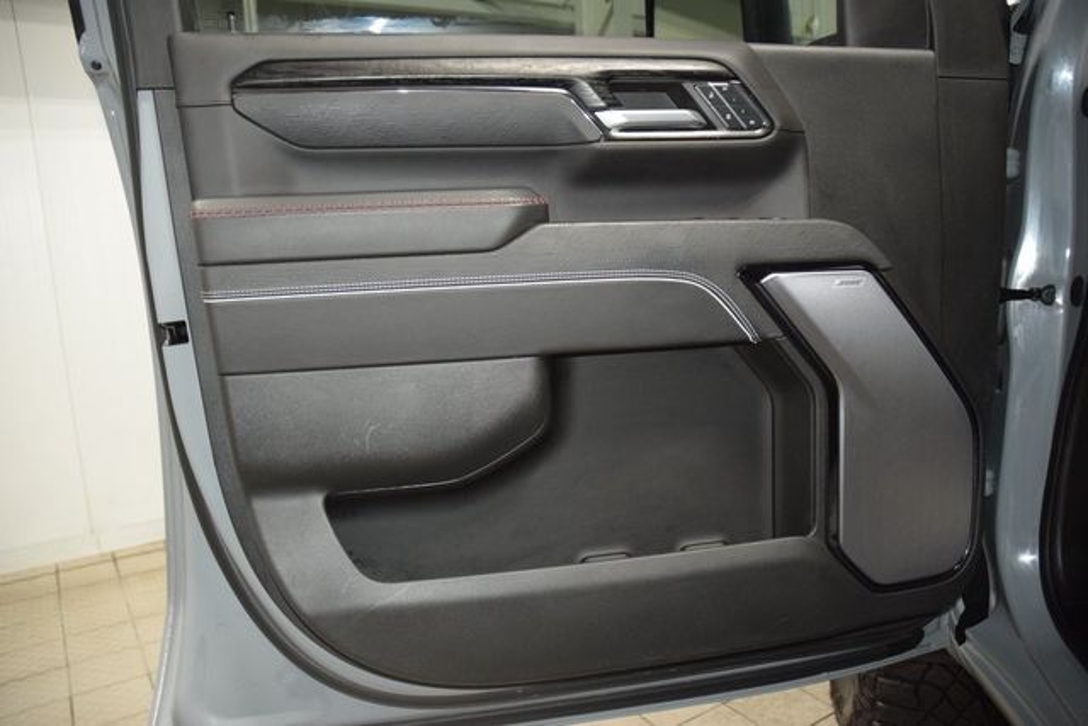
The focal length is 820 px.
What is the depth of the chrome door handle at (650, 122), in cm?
102.5
